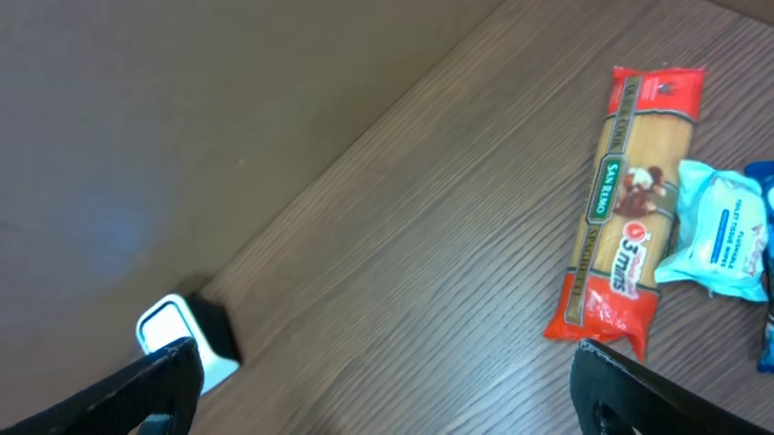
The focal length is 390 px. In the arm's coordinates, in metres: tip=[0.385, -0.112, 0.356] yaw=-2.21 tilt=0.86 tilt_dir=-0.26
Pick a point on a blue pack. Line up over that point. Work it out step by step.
Blue pack: pixel (758, 170)
Where the gripper would land: (523, 360)
Gap right in the image ≈ 0.226 m
Gap up in the image ≈ 0.163 m
Image right, in the arm's axes = (cos(yaw), sin(yaw)) = (cos(-2.21), sin(-2.21)) = (-0.597, -0.803)
Image up, in the arm's axes = (-sin(yaw), cos(yaw)) = (0.803, -0.597)
Move = gap right × image right + gap up × image up = 0.226 × (-0.597, -0.803) + 0.163 × (0.803, -0.597) = (-0.004, -0.279) m
Goal = tip + move = (0.385, -0.112) + (-0.004, -0.279) = (0.381, -0.391) m
Distance to move = √((-0.004)² + (-0.279)²) = 0.279 m
Lined up already (within 0.02 m)? 0.279 ≥ 0.02, so no
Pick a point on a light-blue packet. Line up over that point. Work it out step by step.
Light-blue packet: pixel (716, 259)
Where the gripper would land: (523, 360)
Gap right in the image ≈ 0.171 m
Gap up in the image ≈ 0.081 m
Image right, in the arm's axes = (cos(yaw), sin(yaw)) = (cos(-2.21), sin(-2.21)) = (-0.597, -0.803)
Image up, in the arm's axes = (-sin(yaw), cos(yaw)) = (0.803, -0.597)
Move = gap right × image right + gap up × image up = 0.171 × (-0.597, -0.803) + 0.081 × (0.803, -0.597) = (-0.037, -0.186) m
Goal = tip + move = (0.385, -0.112) + (-0.037, -0.186) = (0.348, -0.298) m
Distance to move = √((-0.037)² + (-0.186)²) = 0.190 m
Lined up already (within 0.02 m)? 0.190 ≥ 0.02, so no
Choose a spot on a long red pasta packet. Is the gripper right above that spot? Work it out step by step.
Long red pasta packet: pixel (608, 300)
Where the gripper would land: (523, 360)
Gap right in the image ≈ 0.084 m
Gap up in the image ≈ 0.051 m
Image right, in the arm's axes = (cos(yaw), sin(yaw)) = (cos(-2.21), sin(-2.21)) = (-0.597, -0.803)
Image up, in the arm's axes = (-sin(yaw), cos(yaw)) = (0.803, -0.597)
Move = gap right × image right + gap up × image up = 0.084 × (-0.597, -0.803) + 0.051 × (0.803, -0.597) = (-0.009, -0.098) m
Goal = tip + move = (0.385, -0.112) + (-0.009, -0.098) = (0.376, -0.210) m
Distance to move = √((-0.009)² + (-0.098)²) = 0.098 m
Lined up (within 0.02 m)? 0.098 ≥ 0.02, so no
